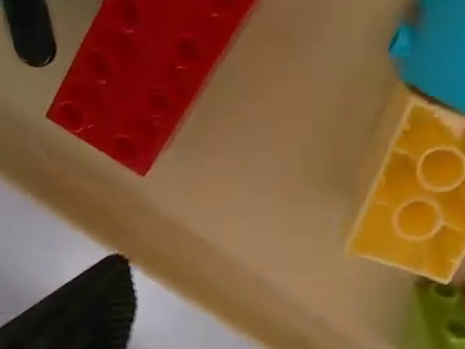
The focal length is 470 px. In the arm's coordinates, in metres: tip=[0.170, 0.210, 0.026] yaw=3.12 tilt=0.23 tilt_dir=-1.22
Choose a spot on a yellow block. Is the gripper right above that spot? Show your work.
Yellow block: at (438, 183)
Spot straight below the gripper: (321, 164)
Gap right in the image ≈ 0.034 m
Gap up in the image ≈ 0.004 m
Image right, in the arm's axes = (cos(yaw), sin(yaw)) = (cos(3.12), sin(3.12)) = (-1.000, 0.022)
Image up, in the arm's axes = (-sin(yaw), cos(yaw)) = (-0.022, -1.000)
Move = gap right * image right + gap up * image up = 0.034 * (-1.000, 0.022) + 0.004 * (-0.022, -1.000) = (-0.034, -0.003) m
New position = tip + move = (0.170, 0.210) + (-0.034, -0.003) = (0.136, 0.207) m
Length of the move = sqrt((-0.034)^2 + (-0.003)^2) = 0.034 m
Lined up (within 0.02 m)? 0.034 >= 0.02, so no
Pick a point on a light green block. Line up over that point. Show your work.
Light green block: at (446, 337)
Spot straight below the gripper: (321, 164)
Gap right in the image ≈ 0.040 m
Gap up in the image ≈ -0.050 m
Image right, in the arm's axes = (cos(yaw), sin(yaw)) = (cos(3.12), sin(3.12)) = (-1.000, 0.022)
Image up, in the arm's axes = (-sin(yaw), cos(yaw)) = (-0.022, -1.000)
Move = gap right * image right + gap up * image up = 0.040 * (-1.000, 0.022) + (-0.050) * (-0.022, -1.000) = (-0.039, 0.051) m
New position = tip + move = (0.170, 0.210) + (-0.039, 0.051) = (0.131, 0.261) m
Length of the move = sqrt((-0.039)^2 + 0.051^2) = 0.064 m
Lined up before moving (within 0.02 m)? 0.064 >= 0.02, so no
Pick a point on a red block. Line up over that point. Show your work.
Red block: at (158, 41)
Spot straight below the gripper: (321, 164)
Gap right in the image ≈ -0.041 m
Gap up in the image ≈ 0.043 m
Image right, in the arm's axes = (cos(yaw), sin(yaw)) = (cos(3.12), sin(3.12)) = (-1.000, 0.022)
Image up, in the arm's axes = (-sin(yaw), cos(yaw)) = (-0.022, -1.000)
Move = gap right * image right + gap up * image up = -0.041 * (-1.000, 0.022) + 0.043 * (-0.022, -1.000) = (0.040, -0.044) m
New position = tip + move = (0.170, 0.210) + (0.040, -0.044) = (0.210, 0.166) m
Length of the move = sqrt(0.040^2 + (-0.044)^2) = 0.059 m
Lined up before moving (within 0.02 m)? 0.059 >= 0.02, so no
